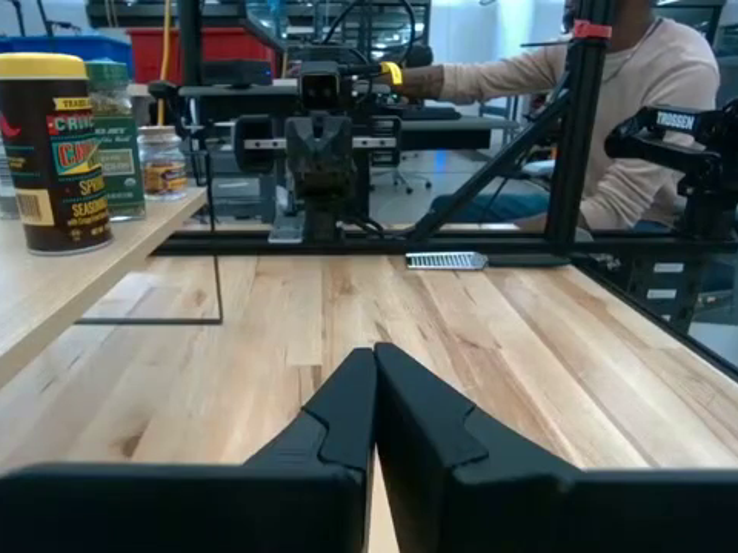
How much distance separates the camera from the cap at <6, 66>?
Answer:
approximately 262 mm
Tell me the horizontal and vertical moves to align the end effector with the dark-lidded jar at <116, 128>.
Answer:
left 166 mm, then up 38 mm
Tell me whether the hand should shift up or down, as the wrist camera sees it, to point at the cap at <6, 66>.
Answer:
up
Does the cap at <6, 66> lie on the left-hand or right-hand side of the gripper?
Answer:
left
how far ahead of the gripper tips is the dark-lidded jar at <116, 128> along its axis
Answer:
approximately 273 mm
